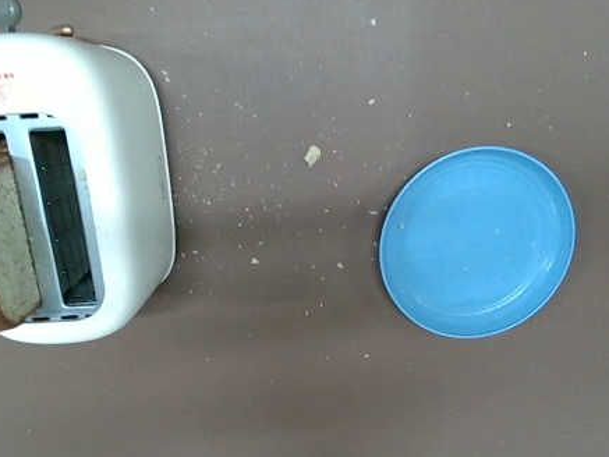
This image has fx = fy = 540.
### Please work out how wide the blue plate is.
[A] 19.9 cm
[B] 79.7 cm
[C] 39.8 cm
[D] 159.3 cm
[A]

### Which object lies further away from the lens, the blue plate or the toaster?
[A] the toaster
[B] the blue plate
[B]

